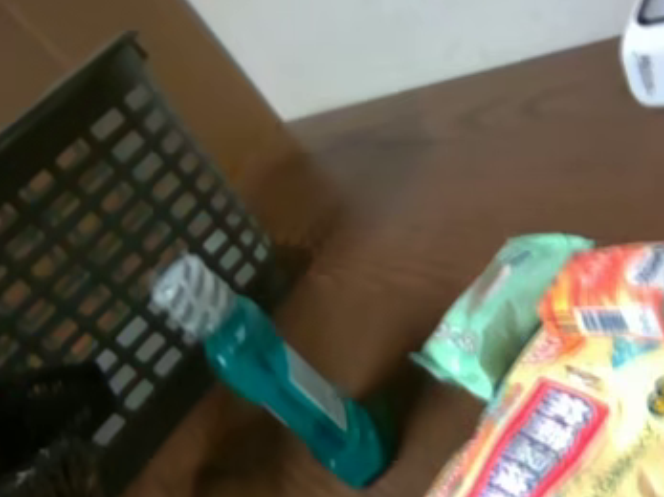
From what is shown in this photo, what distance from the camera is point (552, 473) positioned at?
0.871 ft

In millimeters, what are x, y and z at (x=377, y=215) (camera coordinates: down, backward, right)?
(-34, -631, 49)

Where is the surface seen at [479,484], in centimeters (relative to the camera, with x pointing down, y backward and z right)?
(11.0, -28.3, 6.9)

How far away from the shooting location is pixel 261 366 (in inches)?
13.22

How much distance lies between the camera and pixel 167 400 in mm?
564

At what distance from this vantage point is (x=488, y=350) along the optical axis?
352 millimetres

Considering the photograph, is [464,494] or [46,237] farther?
[46,237]

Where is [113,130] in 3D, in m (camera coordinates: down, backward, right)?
(-0.092, -0.505, -0.169)

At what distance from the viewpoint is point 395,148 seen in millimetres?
727

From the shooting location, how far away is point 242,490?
0.45 meters

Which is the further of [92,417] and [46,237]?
[46,237]

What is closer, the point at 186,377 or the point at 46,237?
the point at 46,237

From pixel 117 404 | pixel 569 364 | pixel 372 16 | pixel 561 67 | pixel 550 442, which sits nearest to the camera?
pixel 550 442

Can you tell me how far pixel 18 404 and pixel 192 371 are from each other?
0.825 ft

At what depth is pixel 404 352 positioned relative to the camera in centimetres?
44.8

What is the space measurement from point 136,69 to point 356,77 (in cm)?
44.4

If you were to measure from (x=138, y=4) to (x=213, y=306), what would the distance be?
78.8cm

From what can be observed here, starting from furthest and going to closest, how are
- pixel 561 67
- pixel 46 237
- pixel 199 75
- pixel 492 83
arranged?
pixel 199 75 → pixel 492 83 → pixel 561 67 → pixel 46 237

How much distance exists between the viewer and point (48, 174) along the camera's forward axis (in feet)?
1.59

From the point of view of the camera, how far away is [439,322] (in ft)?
1.48

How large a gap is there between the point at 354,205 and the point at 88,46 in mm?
513

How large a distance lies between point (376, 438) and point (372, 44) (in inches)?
23.34

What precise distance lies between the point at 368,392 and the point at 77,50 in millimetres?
728
